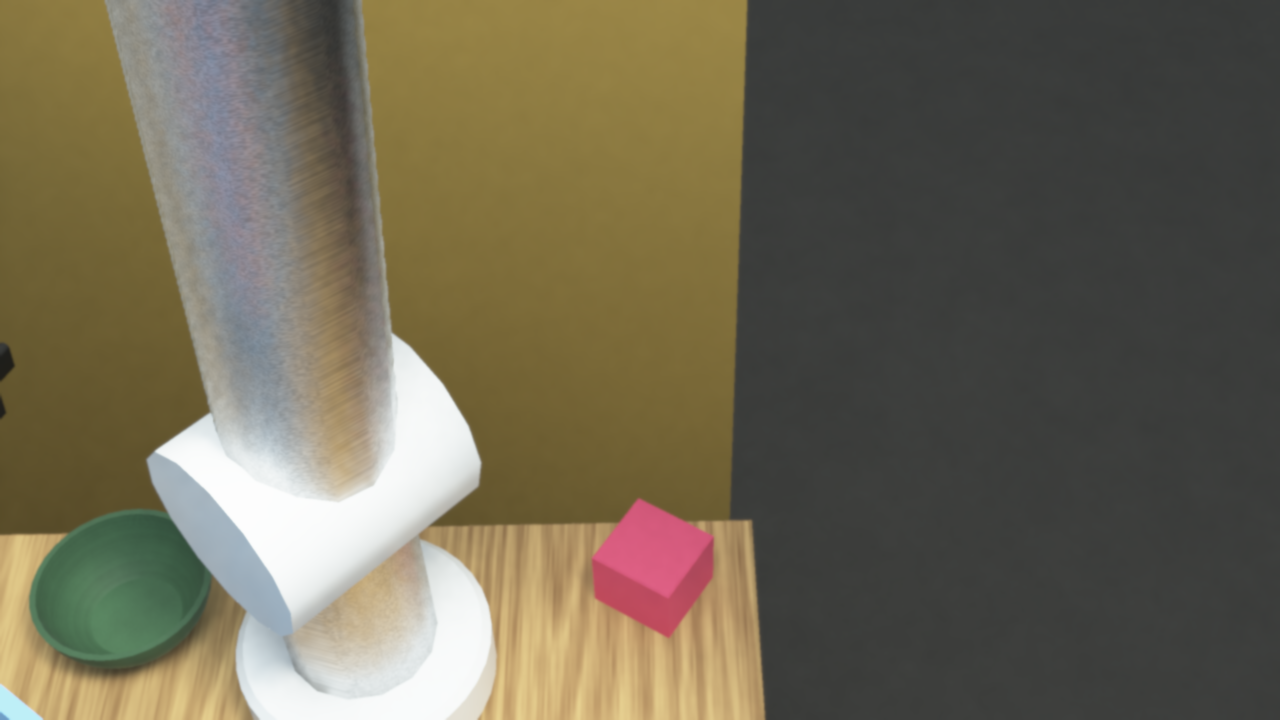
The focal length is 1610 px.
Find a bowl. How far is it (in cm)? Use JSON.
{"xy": [119, 590], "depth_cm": 80.0}
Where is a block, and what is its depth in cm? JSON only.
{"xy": [653, 567], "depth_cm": 76.3}
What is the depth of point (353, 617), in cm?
67.4
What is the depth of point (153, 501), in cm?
130.6
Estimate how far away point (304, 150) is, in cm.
46.1
